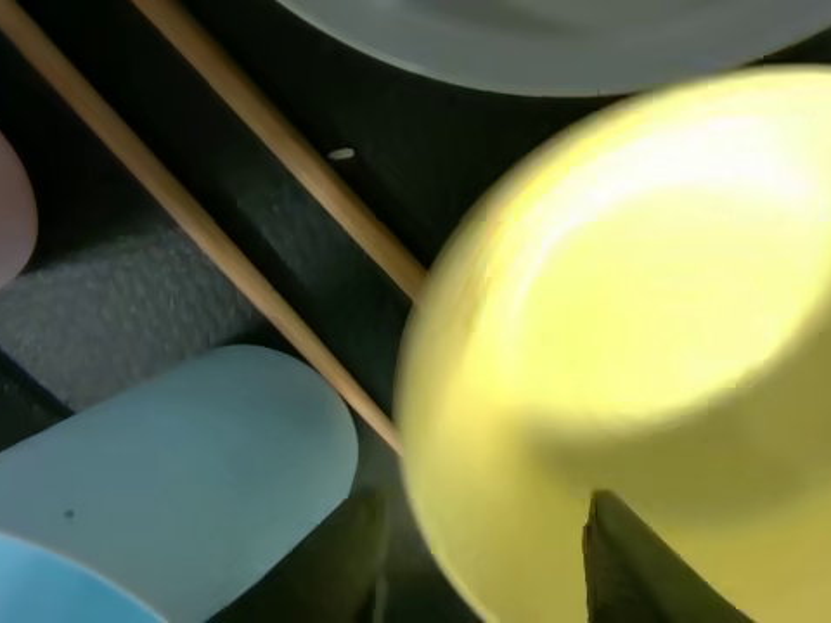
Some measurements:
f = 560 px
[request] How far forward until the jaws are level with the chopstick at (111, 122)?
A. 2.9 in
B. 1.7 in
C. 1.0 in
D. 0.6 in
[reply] A
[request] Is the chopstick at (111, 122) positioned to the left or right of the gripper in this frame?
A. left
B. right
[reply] A
